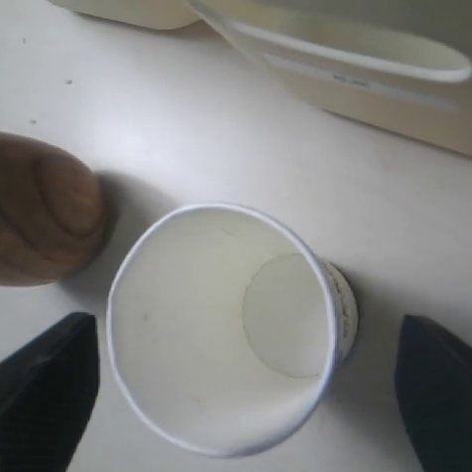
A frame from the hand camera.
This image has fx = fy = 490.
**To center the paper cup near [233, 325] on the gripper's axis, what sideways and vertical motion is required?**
7 mm left; 52 mm down

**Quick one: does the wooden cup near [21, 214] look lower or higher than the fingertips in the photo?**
Higher

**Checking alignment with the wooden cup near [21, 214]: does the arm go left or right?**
Left

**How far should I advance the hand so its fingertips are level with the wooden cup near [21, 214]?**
97 mm

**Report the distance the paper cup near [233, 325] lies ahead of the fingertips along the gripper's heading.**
91 mm

